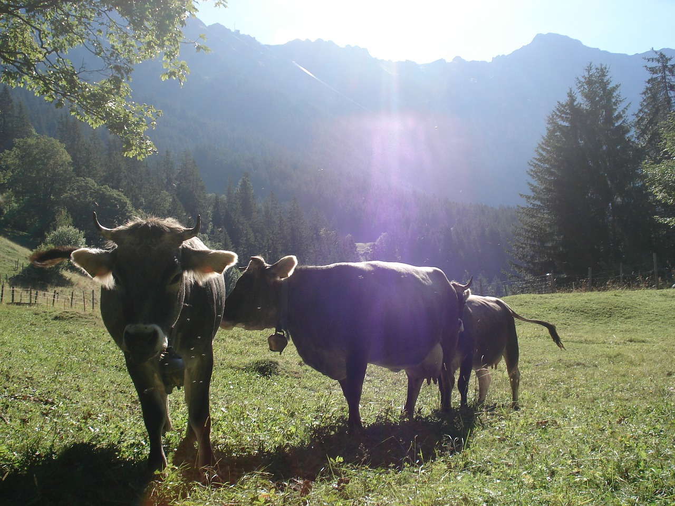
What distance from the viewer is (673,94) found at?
47469mm

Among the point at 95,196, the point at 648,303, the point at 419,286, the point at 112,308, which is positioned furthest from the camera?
the point at 95,196

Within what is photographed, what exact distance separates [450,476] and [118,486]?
108 inches

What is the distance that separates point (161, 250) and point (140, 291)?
1.42ft

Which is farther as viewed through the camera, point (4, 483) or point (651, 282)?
point (651, 282)

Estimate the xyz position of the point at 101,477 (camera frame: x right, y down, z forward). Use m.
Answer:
(-1.91, 1.82, 3.68)

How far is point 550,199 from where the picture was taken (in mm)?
41312

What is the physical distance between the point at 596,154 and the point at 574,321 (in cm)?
2587

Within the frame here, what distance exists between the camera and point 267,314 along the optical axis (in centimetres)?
644

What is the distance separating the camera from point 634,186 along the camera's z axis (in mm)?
39562

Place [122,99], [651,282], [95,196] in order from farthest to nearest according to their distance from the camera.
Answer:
[95,196] > [651,282] > [122,99]

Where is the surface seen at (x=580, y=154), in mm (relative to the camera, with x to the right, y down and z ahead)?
(21906, -8900, 40844)

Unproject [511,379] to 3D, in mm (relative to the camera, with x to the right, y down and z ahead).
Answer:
(3592, 2603, 9352)

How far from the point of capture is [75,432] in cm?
470

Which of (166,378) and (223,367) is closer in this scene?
(166,378)

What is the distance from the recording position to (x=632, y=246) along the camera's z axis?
37812 millimetres

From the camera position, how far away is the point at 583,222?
129 feet

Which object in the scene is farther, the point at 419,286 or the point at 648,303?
the point at 648,303

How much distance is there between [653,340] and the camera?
16.4 meters

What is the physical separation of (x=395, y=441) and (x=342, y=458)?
1.10m

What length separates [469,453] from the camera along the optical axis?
4.68 meters

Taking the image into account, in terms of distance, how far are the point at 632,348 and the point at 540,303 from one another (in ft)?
32.7

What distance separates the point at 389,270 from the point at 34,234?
68014mm
